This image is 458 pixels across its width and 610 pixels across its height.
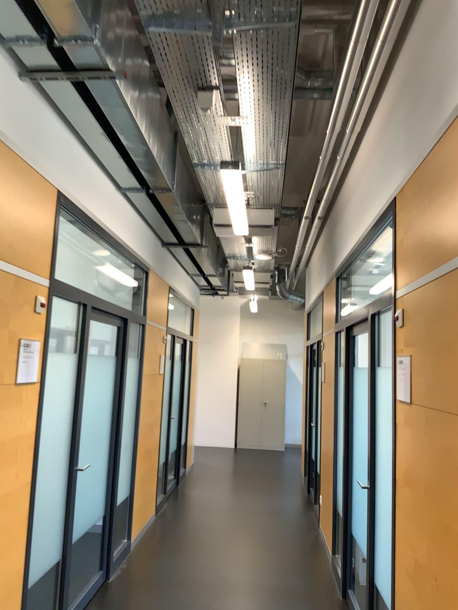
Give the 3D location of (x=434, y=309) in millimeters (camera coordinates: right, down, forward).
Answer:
(814, 45, 2016)

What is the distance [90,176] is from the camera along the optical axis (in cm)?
327

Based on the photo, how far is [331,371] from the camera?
450 cm

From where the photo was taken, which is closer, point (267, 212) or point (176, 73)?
point (176, 73)

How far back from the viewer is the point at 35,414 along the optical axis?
8.08ft

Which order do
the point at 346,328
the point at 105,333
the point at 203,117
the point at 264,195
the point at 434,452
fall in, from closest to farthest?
the point at 434,452
the point at 203,117
the point at 105,333
the point at 346,328
the point at 264,195

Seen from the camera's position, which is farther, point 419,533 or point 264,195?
point 264,195

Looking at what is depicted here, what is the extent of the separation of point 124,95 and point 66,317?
130 centimetres

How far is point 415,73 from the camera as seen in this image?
2.22 meters

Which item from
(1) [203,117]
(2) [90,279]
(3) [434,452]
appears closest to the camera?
(3) [434,452]

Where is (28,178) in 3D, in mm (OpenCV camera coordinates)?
(-941, -565, 2408)

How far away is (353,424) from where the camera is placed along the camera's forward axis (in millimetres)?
3859

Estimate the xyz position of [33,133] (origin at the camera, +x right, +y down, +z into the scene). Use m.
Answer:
(-0.93, -0.79, 2.44)

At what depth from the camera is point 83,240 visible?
327cm

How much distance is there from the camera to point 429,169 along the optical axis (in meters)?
2.10

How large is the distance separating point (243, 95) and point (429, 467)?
2135 mm

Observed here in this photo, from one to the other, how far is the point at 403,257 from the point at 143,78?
1.57m

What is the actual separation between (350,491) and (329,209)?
98.8 inches

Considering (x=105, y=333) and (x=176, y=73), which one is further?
(x=105, y=333)

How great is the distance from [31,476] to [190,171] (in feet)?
8.74

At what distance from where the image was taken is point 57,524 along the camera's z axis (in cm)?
294

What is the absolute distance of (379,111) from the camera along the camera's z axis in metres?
3.01

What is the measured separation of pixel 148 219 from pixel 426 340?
310 centimetres
